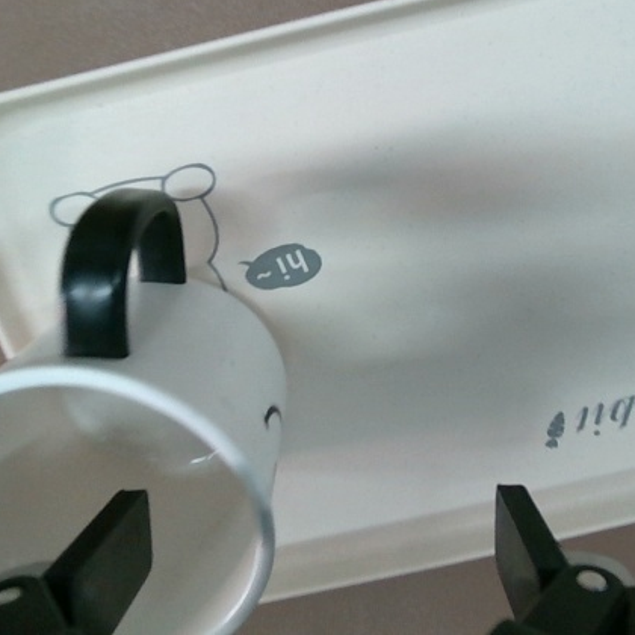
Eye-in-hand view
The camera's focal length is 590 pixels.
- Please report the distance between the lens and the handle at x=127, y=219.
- From the lens, the handle is about 0.149 metres away.
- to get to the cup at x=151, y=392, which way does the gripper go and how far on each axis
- My fingers reach the cup once I move 0.039 metres to the left, 0.038 metres up and 0.026 metres back.
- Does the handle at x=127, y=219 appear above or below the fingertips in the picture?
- In the picture, the handle at x=127, y=219 is above the fingertips.
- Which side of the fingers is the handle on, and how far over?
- I need to move sideways to line up with the handle, and the move is 0.050 metres to the left.
